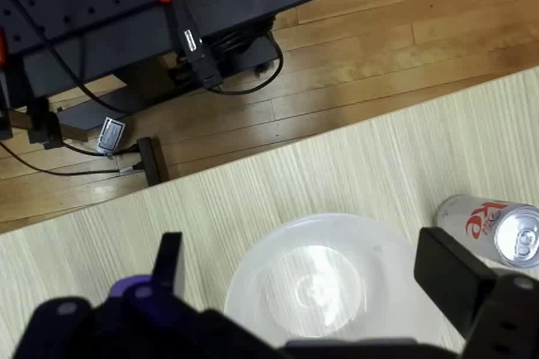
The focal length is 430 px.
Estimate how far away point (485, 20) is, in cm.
115.3
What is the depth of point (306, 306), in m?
0.483
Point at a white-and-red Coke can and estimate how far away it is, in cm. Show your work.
Location: (506, 230)
Edges: (491, 260), (501, 200)
Size in the image = √((501 - 491)² + (260 - 200)²) = 61 px
Physical size ≈ 5.4 cm
Depth = focal length × physical size / size in the image = 430 × 5.4 / 61 = 38.1 cm
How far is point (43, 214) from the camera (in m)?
1.240
